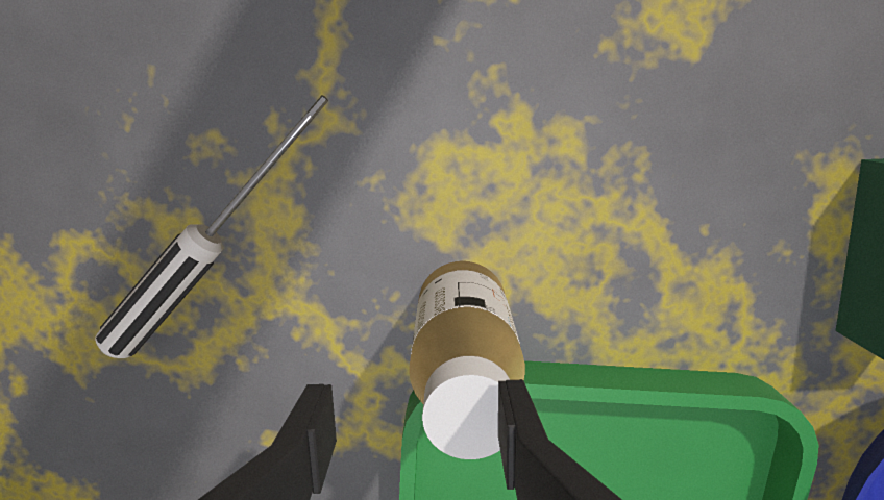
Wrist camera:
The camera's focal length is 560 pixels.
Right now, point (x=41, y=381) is 231mm from the gripper tips.
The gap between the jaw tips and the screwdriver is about 141mm.
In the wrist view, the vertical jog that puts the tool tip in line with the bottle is 10mm up.
